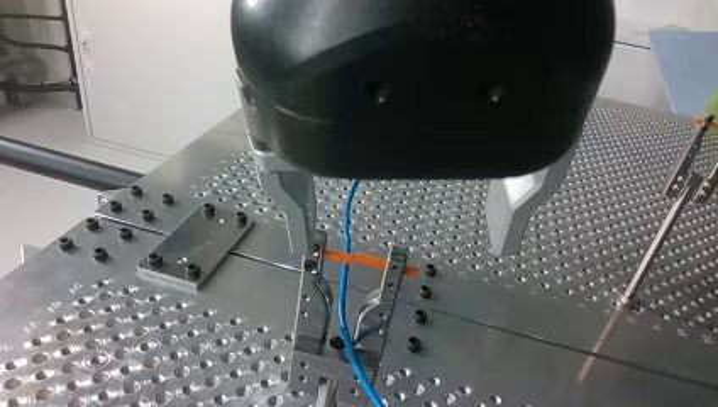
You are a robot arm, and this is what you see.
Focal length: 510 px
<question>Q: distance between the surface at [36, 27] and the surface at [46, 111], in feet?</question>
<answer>1.1</answer>
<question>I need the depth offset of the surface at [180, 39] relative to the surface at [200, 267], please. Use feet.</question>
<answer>4.0</answer>
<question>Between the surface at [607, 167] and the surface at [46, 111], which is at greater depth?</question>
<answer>surface at [46, 111]</answer>
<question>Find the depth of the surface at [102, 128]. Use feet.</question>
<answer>6.1</answer>
